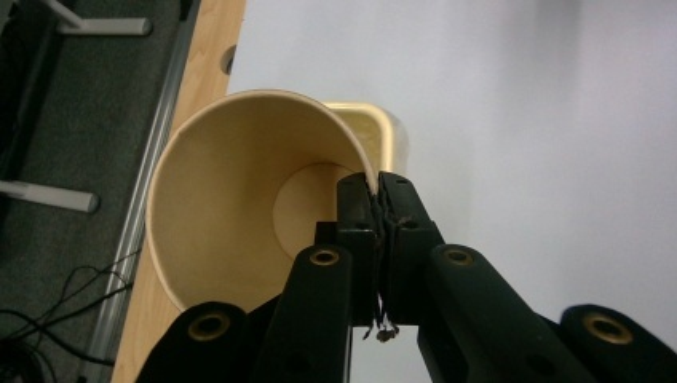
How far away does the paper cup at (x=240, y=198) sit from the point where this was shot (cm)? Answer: 17
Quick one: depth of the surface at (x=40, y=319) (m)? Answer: 1.31
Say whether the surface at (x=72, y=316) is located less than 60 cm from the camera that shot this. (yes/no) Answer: No
